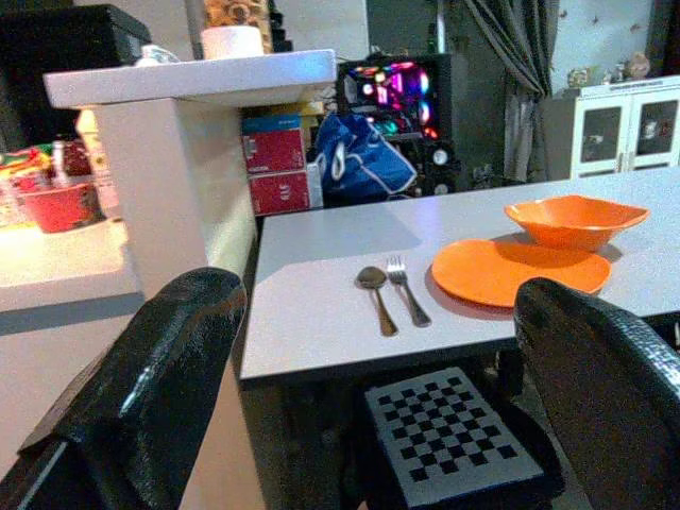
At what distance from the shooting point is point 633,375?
6.5 cm

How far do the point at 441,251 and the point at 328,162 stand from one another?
0.592 metres

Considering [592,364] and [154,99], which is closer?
[592,364]

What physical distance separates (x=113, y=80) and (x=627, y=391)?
55.6 centimetres

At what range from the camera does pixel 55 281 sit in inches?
21.08

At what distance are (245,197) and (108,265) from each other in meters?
0.471

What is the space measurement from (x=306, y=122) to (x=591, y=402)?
1.247 metres

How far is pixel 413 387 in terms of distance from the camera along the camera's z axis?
111.8 centimetres

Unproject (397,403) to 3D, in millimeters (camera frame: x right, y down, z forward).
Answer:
(136, 367, 1072)

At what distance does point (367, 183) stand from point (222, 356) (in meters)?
1.123

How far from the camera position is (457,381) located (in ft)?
3.628

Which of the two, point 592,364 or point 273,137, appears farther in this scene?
point 273,137

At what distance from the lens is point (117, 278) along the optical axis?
0.543m

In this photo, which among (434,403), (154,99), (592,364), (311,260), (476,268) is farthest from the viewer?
(434,403)

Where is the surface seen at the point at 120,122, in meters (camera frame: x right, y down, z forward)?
(-0.254, -0.153, 0.488)

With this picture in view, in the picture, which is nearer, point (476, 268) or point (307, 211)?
point (476, 268)

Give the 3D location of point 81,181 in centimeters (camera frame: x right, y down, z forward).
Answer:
(-55.3, -15.8, 90.2)

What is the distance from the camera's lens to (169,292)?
82 mm

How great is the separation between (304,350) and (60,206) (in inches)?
24.98

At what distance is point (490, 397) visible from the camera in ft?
3.402

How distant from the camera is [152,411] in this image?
0.062 meters

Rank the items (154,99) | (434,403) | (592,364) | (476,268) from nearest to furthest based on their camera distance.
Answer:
(592,364), (154,99), (476,268), (434,403)

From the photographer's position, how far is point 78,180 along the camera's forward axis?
0.902 metres
